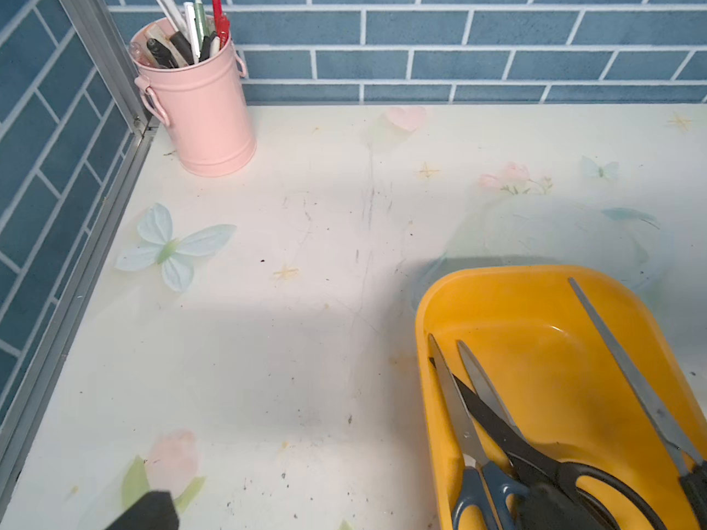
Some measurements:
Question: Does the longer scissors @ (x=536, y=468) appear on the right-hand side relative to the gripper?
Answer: Yep.

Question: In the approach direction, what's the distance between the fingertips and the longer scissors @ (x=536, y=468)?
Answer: I'd say 10.6 centimetres.

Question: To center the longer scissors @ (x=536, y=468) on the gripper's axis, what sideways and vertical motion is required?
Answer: You'd move 12.7 centimetres to the right and 12.6 centimetres down.

